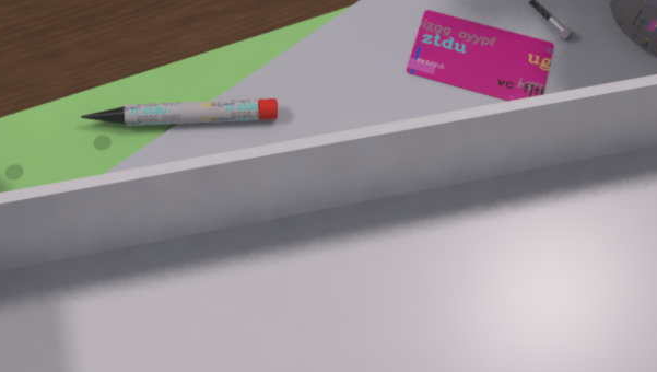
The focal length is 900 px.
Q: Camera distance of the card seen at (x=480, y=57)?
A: In camera coordinates, the card seen at (x=480, y=57) has a depth of 58 cm.
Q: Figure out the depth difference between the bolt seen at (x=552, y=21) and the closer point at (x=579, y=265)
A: The bolt seen at (x=552, y=21) is more remote from the camera than the point at (x=579, y=265) by 8 cm.
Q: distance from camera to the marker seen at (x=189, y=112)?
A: The photo places the marker seen at (x=189, y=112) at a depth of 53 cm.
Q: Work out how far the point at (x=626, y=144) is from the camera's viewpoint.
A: By my estimate, the point at (x=626, y=144) is 54 cm from the camera.
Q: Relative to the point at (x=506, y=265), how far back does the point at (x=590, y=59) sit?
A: The distance from the camera to the point at (x=590, y=59) minus the distance to the point at (x=506, y=265) comes out to 8 cm.
